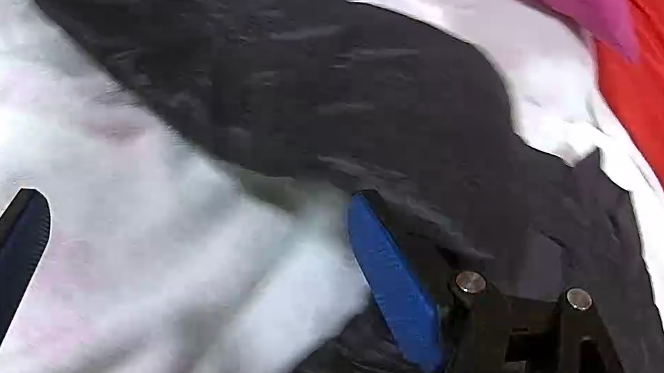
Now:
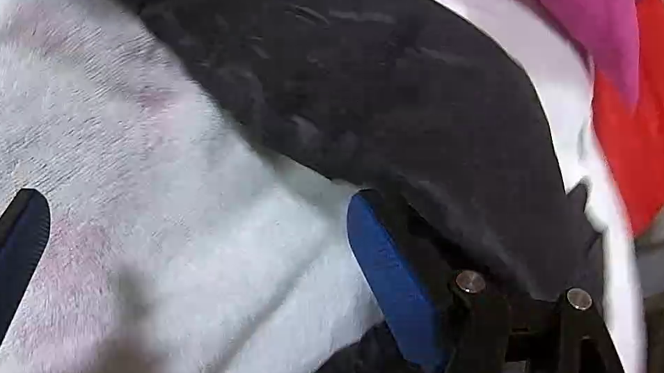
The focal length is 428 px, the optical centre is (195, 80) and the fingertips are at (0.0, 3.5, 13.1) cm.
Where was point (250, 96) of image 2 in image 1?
[201, 119]
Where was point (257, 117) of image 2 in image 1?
[209, 135]
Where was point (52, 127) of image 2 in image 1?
[39, 165]
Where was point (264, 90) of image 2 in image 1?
[206, 108]
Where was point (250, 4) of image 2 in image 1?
[199, 42]
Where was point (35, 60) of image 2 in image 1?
[22, 115]
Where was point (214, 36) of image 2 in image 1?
[169, 74]
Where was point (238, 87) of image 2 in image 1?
[191, 113]
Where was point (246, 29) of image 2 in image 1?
[196, 63]
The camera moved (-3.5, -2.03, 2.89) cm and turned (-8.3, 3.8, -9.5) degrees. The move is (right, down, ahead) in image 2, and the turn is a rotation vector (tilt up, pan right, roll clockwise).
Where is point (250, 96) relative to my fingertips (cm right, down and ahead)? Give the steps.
Same point in image 1: (201, 119)
Lens distortion: small
Corrected for the turn = (201, 119) rotated by (8.3, -3.8, 9.5) degrees = (171, 55)
Parallax in x = 171 − 250 = -79 px
Pixels from centre = 171 − 195 = -24 px
Depth = (focal length × move right − pixels from centre × move ahead) / parallax = (428 × (-3.5) − (-24) × 2.89) / (-79) = (-1498 − (-69.36)) / (-79) = -1428.64 / (-79) = 18.1 cm
Right of the camera = (x − centre x) × depth / focal length = (250 − 195) × 18.1 / 428 = 2.3 cm
Down from the camera = (y − centre y) × depth / focal length = (96 − 80) × 18.1 / 428 = 0.7 cm
From the fingertips = (right, down, depth) − fingertips = (2.3, 0.7, 18.1) − (0.0, 3.5, 13.1) = (2.3, -2.8, 5.0) cm
Would closing now pinch that exact spot? no
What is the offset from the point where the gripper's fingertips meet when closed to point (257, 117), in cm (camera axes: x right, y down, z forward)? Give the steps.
Same point in image 1: (209, 135)
Lens distortion: small
Corrected for the turn = (209, 135) rotated by (8.3, -3.8, 9.5) degrees = (177, 72)
Parallax in x = 177 − 257 = -80 px
Pixels from centre = 177 − 195 = -18 px
Depth = (focal length × move right − pixels from centre × move ahead) / parallax = (428 × (-3.5) − (-18) × 2.89) / (-80) = (-1498 − (-52.02)) / (-80) = -1445.98 / (-80) = 18.1 cm
Right of the camera = (x − centre x) × depth / focal length = (257 − 195) × 18.1 / 428 = 2.6 cm
Down from the camera = (y − centre y) × depth / focal length = (117 − 80) × 18.1 / 428 = 1.6 cm
From the fingertips = (right, down, depth) − fingertips = (2.6, 1.6, 18.1) − (0.0, 3.5, 13.1) = (2.6, -1.9, 5.0) cm
Would closing now pinch that exact spot? no
